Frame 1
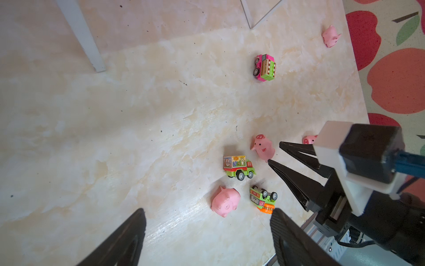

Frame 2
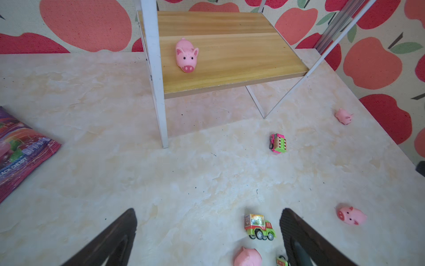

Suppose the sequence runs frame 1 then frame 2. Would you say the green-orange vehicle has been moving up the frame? No
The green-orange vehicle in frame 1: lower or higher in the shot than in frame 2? Higher
